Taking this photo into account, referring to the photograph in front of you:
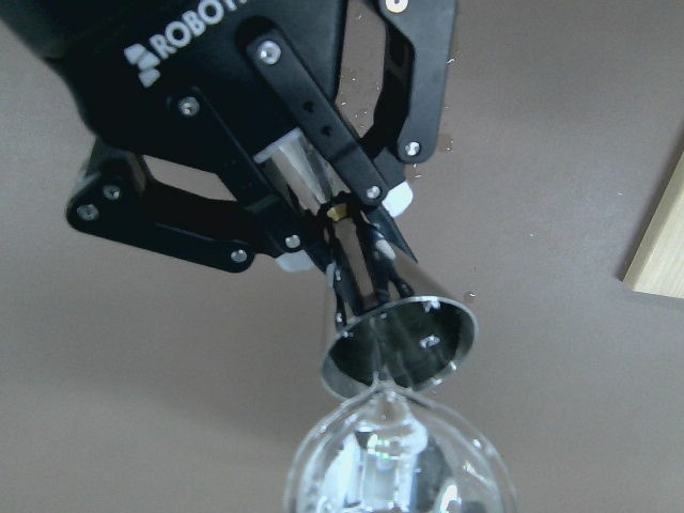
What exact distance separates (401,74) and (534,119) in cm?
26.9

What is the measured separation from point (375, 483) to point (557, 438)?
19.46 inches

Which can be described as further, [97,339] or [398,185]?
[97,339]

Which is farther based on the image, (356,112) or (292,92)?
(356,112)

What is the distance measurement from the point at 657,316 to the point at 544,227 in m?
0.16

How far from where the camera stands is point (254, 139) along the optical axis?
0.479ft

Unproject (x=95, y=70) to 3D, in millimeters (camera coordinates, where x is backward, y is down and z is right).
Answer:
(-127, -47, -64)

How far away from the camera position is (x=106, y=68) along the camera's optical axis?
4.99 inches

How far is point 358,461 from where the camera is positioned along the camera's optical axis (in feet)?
0.38

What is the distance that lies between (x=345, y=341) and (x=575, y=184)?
331 millimetres

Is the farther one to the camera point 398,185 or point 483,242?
point 483,242

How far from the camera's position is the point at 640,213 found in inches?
16.55

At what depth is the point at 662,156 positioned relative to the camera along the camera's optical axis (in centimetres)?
40.0

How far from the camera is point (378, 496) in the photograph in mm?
110

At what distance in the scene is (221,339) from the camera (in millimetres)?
450

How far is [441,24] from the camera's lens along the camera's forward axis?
13.8 centimetres

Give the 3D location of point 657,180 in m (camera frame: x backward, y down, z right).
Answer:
(-0.408, -0.062, 0.260)

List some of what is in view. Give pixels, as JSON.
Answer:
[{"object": "glass", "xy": [401, 469]}]
